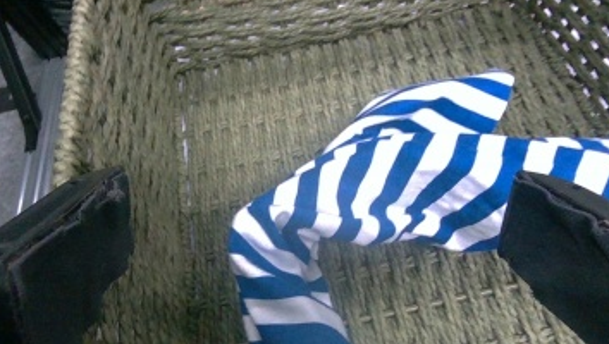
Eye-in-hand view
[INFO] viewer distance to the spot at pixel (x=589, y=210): 73 mm
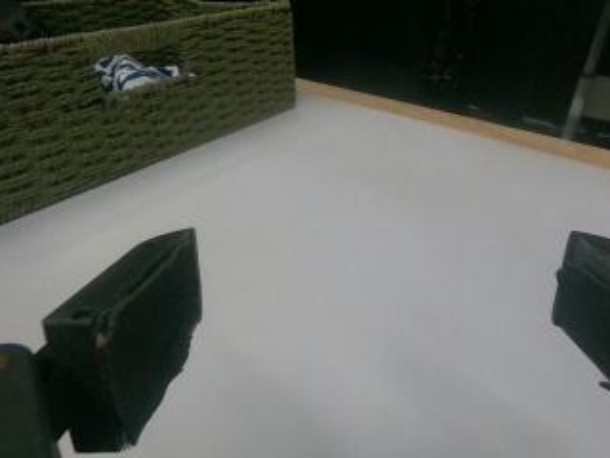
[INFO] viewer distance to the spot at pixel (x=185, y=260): 85 mm
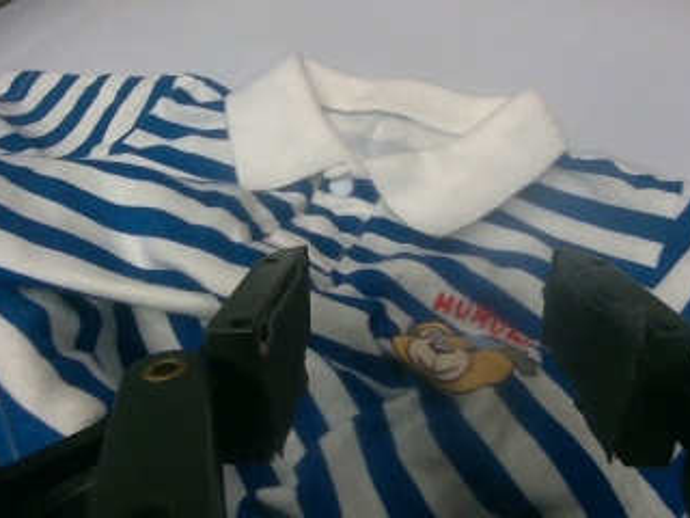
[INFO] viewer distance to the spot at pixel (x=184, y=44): 258 mm
